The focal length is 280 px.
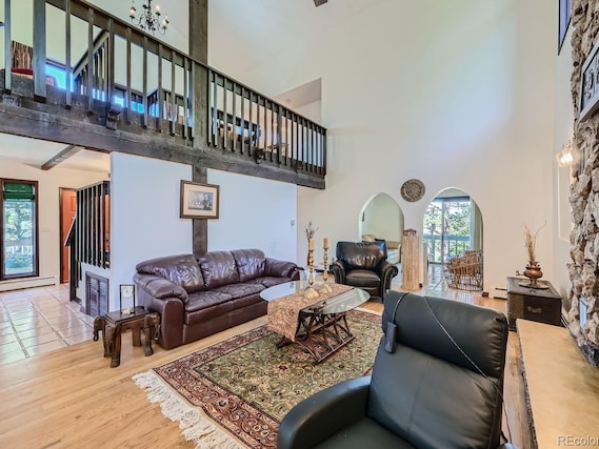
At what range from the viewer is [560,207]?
3.83m

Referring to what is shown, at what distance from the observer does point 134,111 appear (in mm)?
3300

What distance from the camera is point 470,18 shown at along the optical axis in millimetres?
5186

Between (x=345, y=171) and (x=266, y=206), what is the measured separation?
2221mm

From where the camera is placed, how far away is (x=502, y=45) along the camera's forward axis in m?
4.94

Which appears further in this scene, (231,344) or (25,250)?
(25,250)

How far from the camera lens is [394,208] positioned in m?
8.73

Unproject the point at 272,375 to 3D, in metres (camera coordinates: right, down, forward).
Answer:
(-0.25, 1.33, 2.44)

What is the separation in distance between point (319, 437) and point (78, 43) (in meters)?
7.87

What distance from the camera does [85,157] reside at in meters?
4.16

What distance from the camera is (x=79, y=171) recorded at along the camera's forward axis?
6.02m

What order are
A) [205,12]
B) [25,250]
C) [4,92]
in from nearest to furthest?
[4,92]
[205,12]
[25,250]

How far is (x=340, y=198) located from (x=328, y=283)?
11.6ft

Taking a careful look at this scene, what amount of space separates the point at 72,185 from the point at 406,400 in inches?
290

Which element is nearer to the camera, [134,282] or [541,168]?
[134,282]

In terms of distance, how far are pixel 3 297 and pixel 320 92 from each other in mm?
8055

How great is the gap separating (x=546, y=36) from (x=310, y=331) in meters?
5.74

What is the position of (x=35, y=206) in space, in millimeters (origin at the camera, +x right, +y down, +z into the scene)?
(-5407, -365, 5472)

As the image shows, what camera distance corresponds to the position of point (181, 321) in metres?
2.95

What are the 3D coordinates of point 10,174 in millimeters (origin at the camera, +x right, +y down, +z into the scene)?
(-5582, -972, 5135)

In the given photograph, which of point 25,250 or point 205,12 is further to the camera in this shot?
point 25,250

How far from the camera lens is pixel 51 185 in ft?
18.5

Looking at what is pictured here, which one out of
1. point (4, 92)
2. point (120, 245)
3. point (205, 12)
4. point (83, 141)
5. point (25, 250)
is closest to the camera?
point (4, 92)
